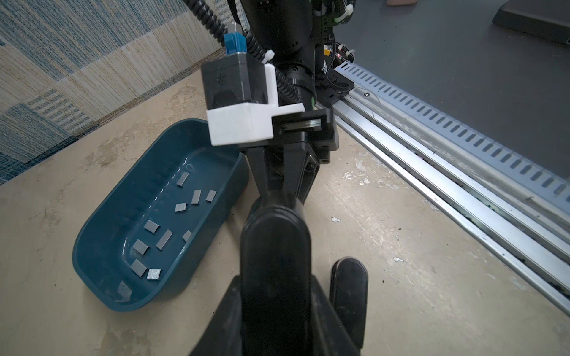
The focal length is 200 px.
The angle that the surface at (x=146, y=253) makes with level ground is 6 deg.
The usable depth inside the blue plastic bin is 6.1 centimeters.
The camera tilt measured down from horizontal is 59 deg.
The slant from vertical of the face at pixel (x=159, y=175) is 7 deg.
